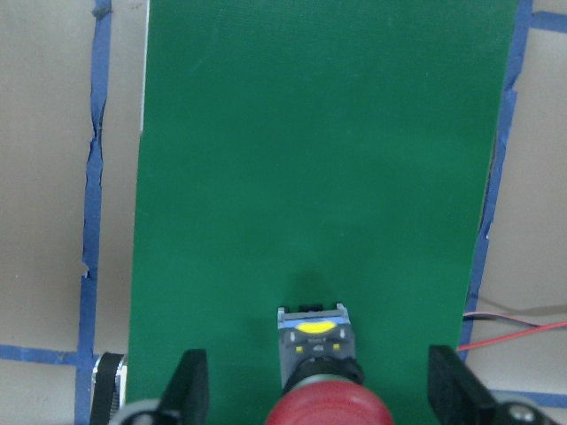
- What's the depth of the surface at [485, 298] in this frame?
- Looks like 10.1 in.
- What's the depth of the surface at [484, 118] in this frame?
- Looks like 6.8 in.
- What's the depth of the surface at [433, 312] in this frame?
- Looks like 7.2 in.
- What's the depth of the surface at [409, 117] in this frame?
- Looks like 6.8 in.
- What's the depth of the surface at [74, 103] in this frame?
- Looks like 9.3 in.
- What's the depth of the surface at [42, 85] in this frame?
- Looks like 9.3 in.
